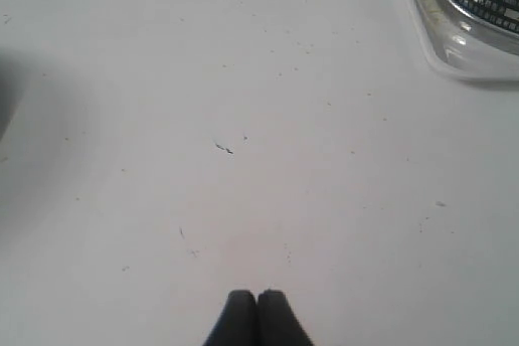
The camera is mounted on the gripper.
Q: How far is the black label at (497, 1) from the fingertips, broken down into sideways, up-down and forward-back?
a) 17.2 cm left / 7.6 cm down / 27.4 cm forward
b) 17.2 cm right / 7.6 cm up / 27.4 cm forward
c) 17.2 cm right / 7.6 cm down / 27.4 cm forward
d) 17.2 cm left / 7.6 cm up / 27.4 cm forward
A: b)
